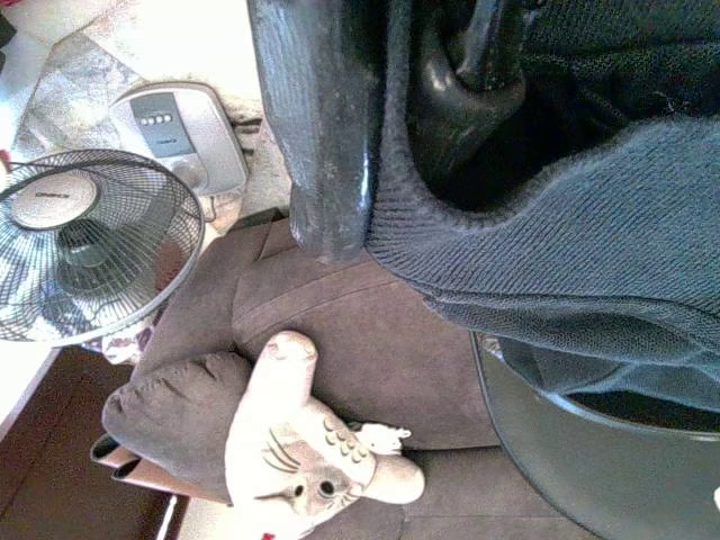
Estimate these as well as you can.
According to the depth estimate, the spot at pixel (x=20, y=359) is 108.9 centimetres from the camera.
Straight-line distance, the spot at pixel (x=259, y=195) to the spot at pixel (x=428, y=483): 67.2 centimetres.
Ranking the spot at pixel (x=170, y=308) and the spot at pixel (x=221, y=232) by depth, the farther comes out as the spot at pixel (x=221, y=232).
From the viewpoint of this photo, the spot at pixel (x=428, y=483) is 86.8 centimetres away.
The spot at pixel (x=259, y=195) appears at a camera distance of 95.1 centimetres.
